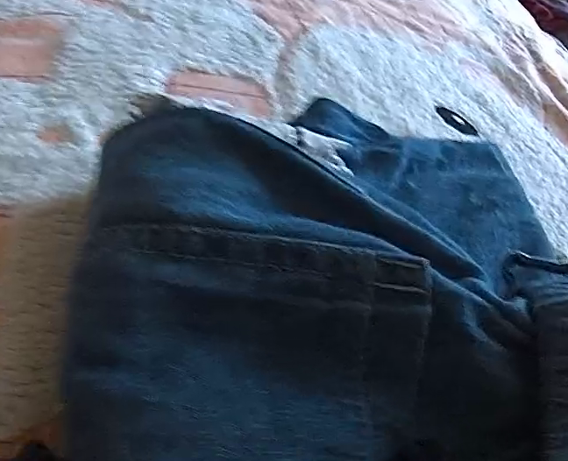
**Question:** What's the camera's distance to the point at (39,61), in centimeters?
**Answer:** 20.1

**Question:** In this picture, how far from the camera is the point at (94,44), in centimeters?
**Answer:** 22.0

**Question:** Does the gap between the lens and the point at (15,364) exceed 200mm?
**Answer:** No.

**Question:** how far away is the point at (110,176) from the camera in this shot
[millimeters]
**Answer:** 125

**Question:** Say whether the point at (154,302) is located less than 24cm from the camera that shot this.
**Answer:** Yes.

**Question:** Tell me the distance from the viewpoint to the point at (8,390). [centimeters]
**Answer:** 11.2

